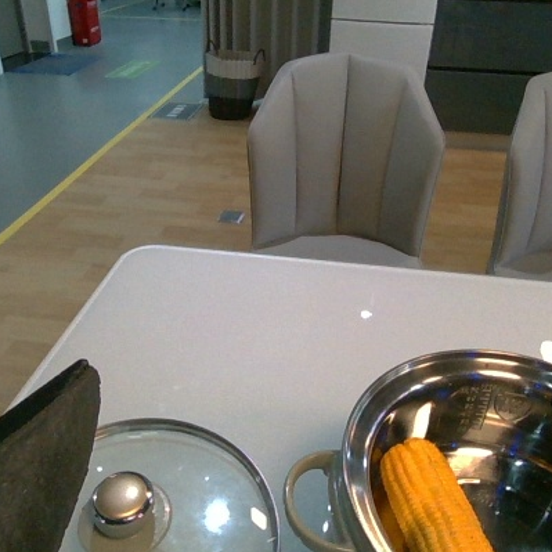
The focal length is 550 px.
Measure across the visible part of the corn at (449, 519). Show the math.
True span ≈ 4.8 cm
Opposite edges: (407, 541), (472, 508)
Apparent span = sqrt((472 - 407)^2 + (541 - 508)^2) = 73 px
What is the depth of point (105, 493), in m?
0.406
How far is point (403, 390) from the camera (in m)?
0.412
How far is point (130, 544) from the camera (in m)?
0.399
